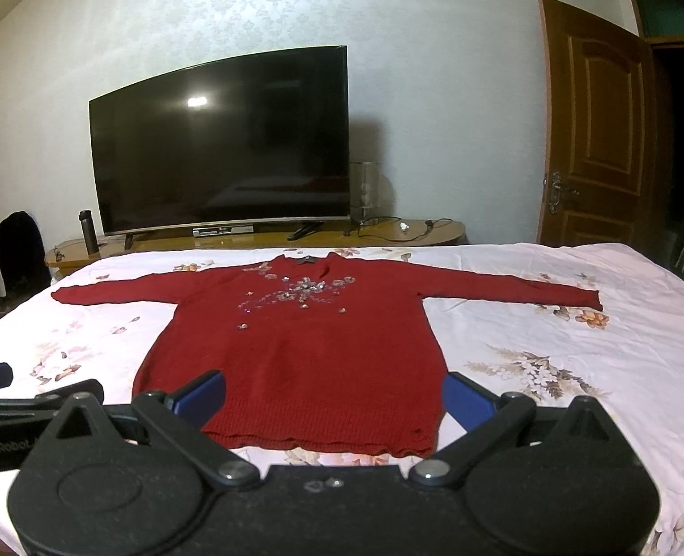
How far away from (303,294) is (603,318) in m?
0.59

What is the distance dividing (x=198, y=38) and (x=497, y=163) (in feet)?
5.26

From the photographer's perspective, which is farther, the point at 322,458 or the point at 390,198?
the point at 390,198

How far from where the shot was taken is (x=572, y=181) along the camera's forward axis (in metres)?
1.28

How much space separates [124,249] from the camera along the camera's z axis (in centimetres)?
126.5

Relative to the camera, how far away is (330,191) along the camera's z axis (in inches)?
49.74

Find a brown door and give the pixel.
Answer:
(599, 126)

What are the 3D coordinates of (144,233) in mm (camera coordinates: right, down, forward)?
(-938, -225, 1373)

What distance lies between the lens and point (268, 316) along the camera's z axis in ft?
1.76

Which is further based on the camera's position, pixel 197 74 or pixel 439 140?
pixel 439 140

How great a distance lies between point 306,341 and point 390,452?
0.729 ft

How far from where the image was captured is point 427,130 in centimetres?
138.6

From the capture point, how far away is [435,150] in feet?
4.66

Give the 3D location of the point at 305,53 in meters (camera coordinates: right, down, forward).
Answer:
(-0.131, -0.850, 1.039)

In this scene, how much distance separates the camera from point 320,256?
0.81m

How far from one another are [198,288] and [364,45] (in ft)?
4.27

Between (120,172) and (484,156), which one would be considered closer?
(120,172)

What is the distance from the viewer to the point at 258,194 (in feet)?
4.17
